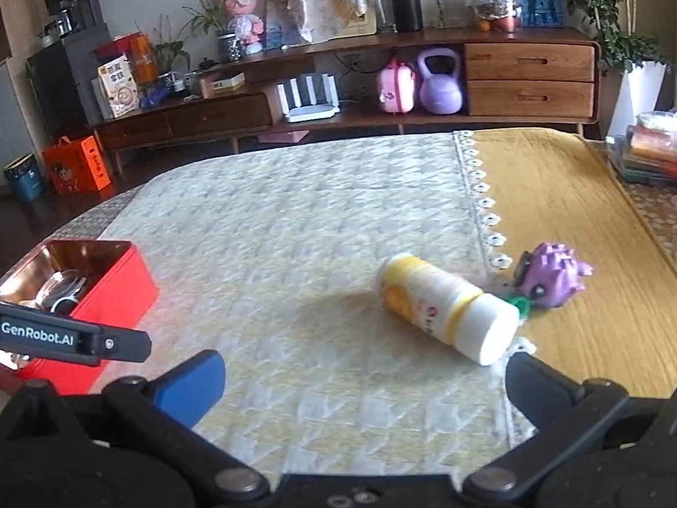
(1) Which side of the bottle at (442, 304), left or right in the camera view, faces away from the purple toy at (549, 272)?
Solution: Left
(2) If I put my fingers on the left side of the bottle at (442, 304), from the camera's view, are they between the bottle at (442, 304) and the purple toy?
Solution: No
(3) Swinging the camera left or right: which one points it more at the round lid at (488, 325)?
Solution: Right
